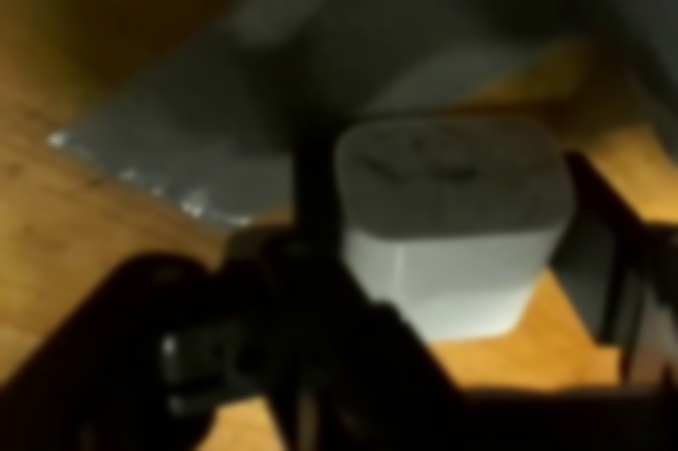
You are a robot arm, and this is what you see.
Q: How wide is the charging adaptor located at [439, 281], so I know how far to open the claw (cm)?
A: 4.1 cm.
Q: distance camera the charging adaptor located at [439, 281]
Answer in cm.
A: 14.9 cm.
